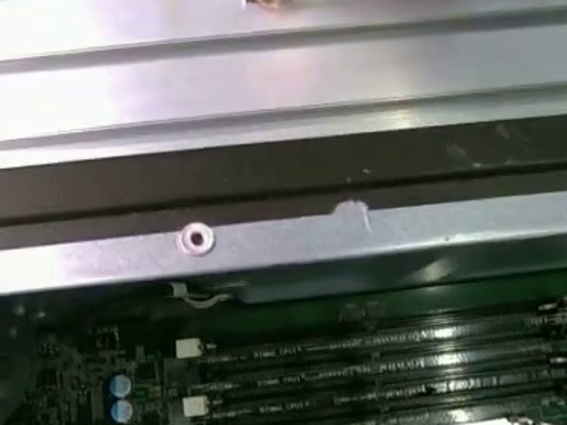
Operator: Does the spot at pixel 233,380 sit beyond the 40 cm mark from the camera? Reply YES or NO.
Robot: NO
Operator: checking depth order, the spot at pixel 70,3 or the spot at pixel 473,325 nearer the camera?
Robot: Of the spot at pixel 70,3 and the spot at pixel 473,325, nearest the camera position is the spot at pixel 473,325.
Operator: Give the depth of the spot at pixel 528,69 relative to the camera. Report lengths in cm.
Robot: The camera sees the spot at pixel 528,69 at a depth of 29.8 cm.
